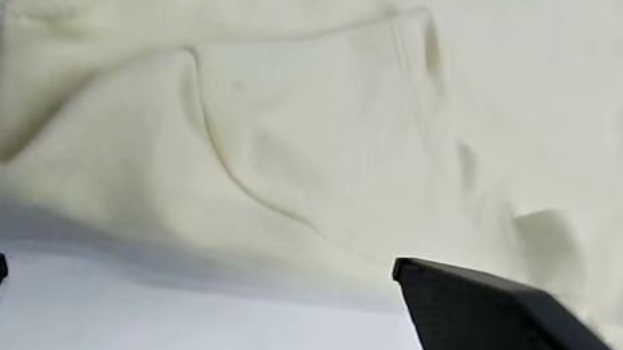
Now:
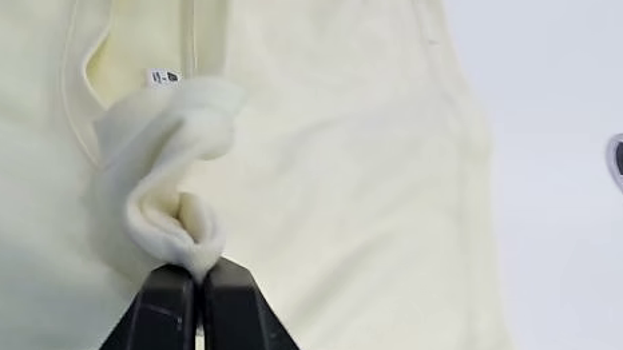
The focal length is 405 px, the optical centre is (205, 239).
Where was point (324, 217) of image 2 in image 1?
[568, 100]
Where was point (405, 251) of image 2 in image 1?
[611, 141]
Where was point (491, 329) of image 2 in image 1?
out of view
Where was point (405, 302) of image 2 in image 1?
[615, 184]
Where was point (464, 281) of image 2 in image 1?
out of view
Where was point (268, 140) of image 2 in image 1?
[531, 15]
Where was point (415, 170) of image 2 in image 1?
[609, 69]
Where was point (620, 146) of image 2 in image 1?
out of view
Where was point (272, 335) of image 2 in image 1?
on the gripper
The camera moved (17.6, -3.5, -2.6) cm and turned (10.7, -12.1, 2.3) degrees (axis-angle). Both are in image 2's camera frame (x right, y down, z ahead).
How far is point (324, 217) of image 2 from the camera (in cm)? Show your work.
Match in image 1: (568, 100)
Lens distortion: small
With the camera's turn undone = (568, 100) rotated by (-10.7, 12.1, -2.3) degrees = (725, 138)
Parallax in x = 725 - 324 = 401 px
Pixels from centre = 725 - 205 = 520 px
Depth = (focal length × move right - pixels from centre × move ahead) / parallax = (405 × 17.6 - 520 × (-2.6)) / 401 = (7128 - (-1352)) / 401 = 8480 / 401 = 21.1 cm
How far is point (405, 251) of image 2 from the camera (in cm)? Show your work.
Match in image 1: (611, 141)
Lens distortion: small
With the camera's turn undone = (611, 141) rotated by (-10.7, 12.1, -2.3) degrees = (805, 180)
Parallax in x = 805 - 405 = 400 px
Pixels from centre = 805 - 205 = 600 px
Depth = (focal length × move right - pixels from centre × move ahead) / parallax = (405 × 17.6 - 600 × (-2.6)) / 400 = (7128 - (-1560)) / 400 = 8688 / 400 = 21.7 cm
